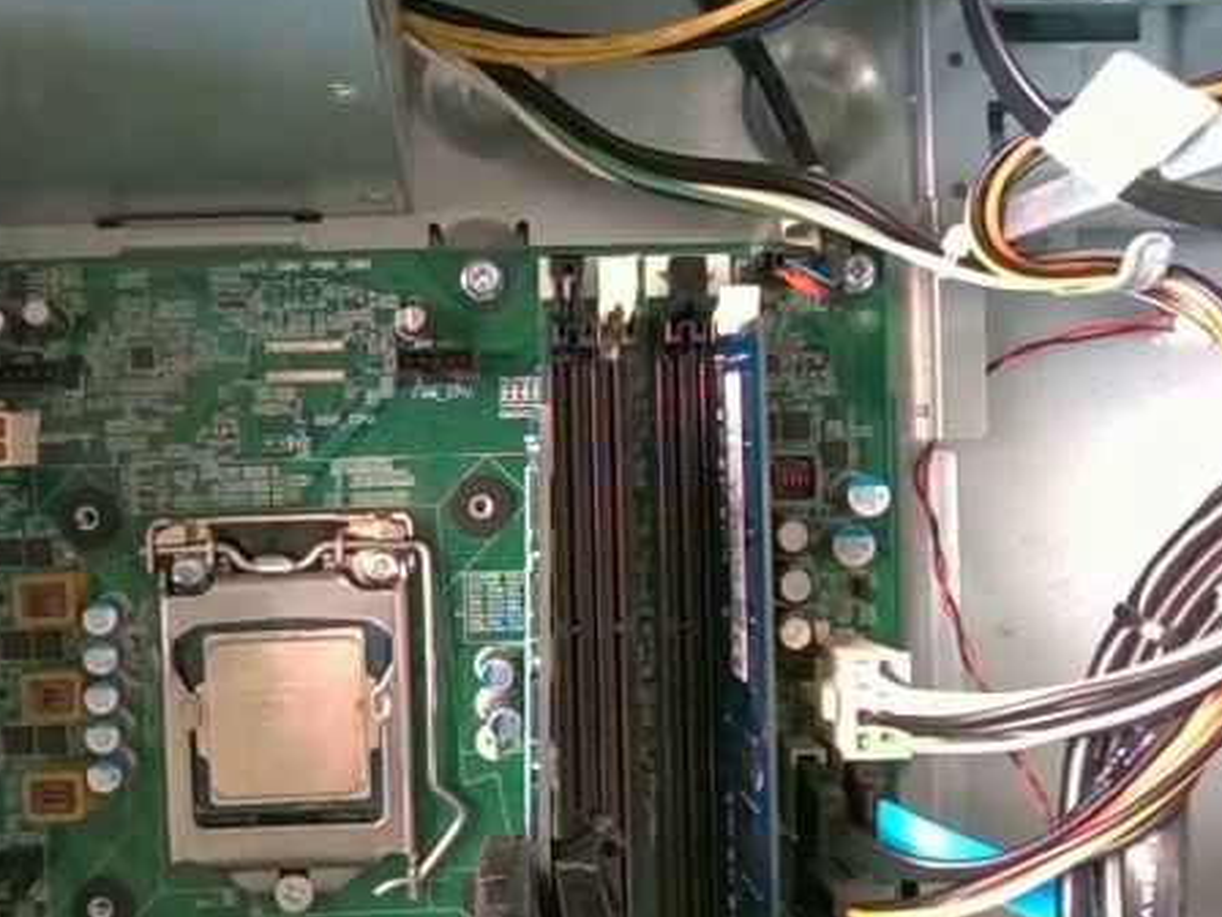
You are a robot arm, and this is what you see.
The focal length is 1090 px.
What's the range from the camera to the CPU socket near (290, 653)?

0.202 metres.

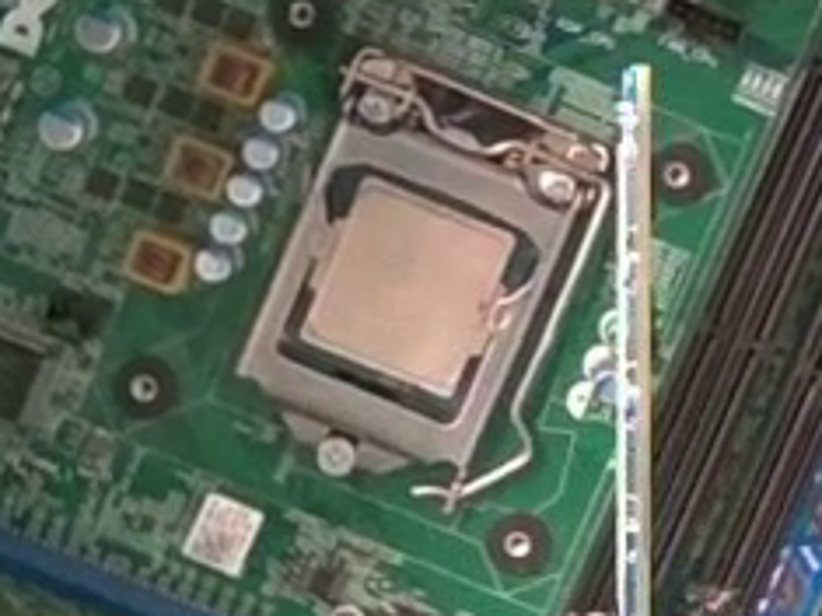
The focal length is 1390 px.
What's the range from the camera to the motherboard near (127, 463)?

0.258 metres.

